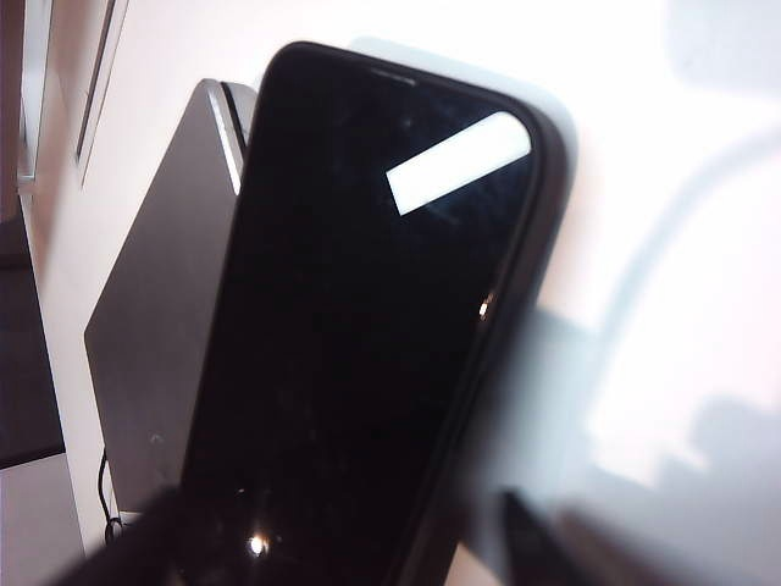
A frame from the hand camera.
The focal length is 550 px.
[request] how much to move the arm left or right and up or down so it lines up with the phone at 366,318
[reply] Go 2 millimeters right and 15 millimeters up.
